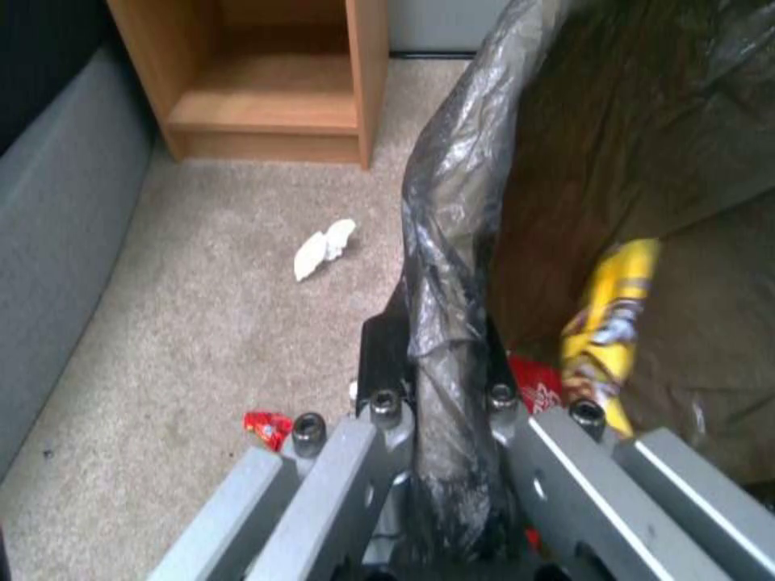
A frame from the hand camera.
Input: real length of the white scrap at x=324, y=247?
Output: 11.0 cm
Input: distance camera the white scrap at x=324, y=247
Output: 65.3 cm
